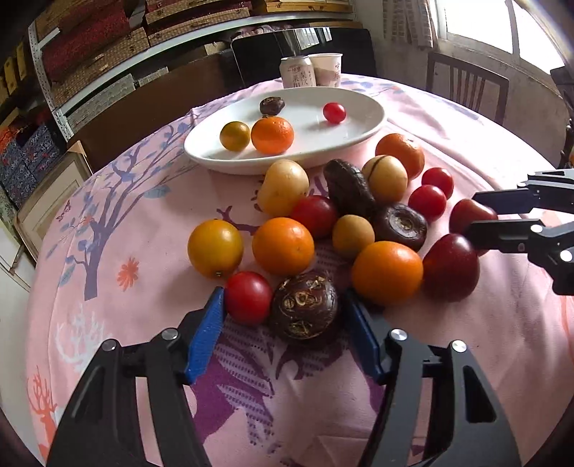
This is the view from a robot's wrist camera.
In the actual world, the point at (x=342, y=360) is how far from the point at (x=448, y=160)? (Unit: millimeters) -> about 230 millimeters
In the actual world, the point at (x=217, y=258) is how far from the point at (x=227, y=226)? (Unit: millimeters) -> about 22 millimeters
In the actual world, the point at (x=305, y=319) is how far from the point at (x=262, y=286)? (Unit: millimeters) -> about 29 millimeters
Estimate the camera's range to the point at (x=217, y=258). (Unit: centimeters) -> about 12.6 centimeters
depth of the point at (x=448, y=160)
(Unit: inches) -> about 7.3 inches
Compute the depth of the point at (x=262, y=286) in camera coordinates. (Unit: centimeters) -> about 11.4 centimeters
